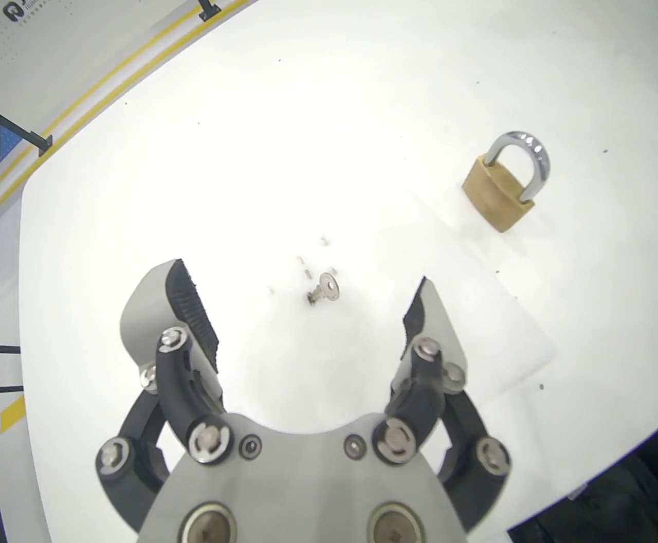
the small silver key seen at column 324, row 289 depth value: 181 mm
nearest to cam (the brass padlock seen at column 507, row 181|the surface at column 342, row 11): The brass padlock seen at column 507, row 181
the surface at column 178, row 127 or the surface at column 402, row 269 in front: The surface at column 402, row 269
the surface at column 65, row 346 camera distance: 236 mm
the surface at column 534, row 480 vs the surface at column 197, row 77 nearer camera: The surface at column 534, row 480
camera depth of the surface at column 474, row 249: 166 mm
